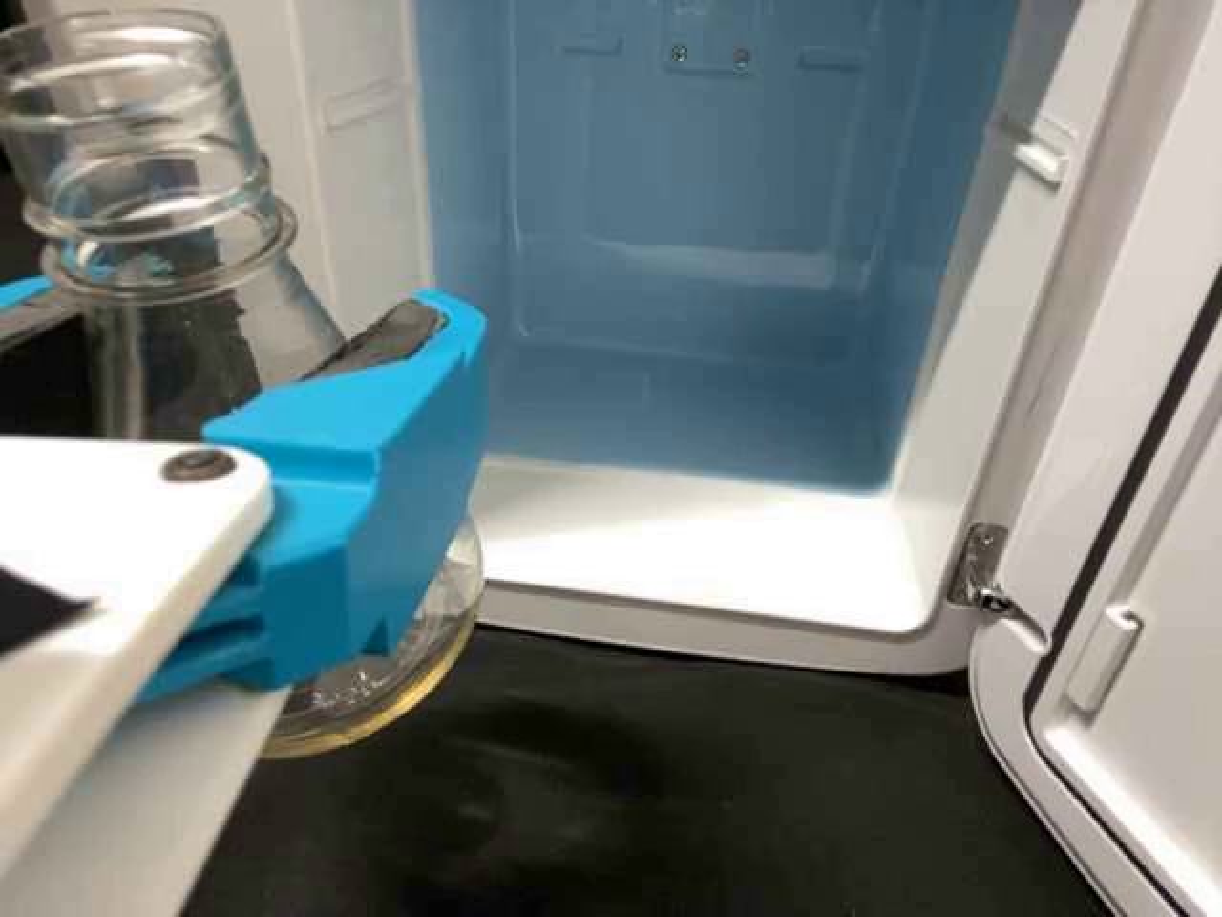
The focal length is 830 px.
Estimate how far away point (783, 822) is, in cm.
26.4
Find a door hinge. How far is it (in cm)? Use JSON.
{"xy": [974, 583], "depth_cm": 27.1}
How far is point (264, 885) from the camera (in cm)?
24.5
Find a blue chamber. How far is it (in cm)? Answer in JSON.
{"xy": [697, 199], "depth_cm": 42.7}
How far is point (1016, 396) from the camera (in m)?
0.247
